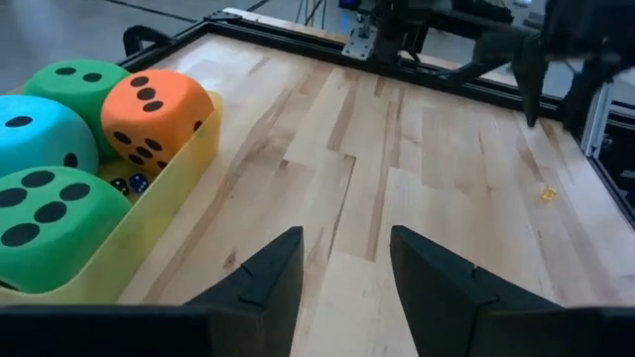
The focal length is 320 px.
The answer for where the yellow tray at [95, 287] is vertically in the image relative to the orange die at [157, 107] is down.
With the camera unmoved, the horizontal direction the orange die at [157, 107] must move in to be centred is right.
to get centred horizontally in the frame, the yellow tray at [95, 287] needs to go right.
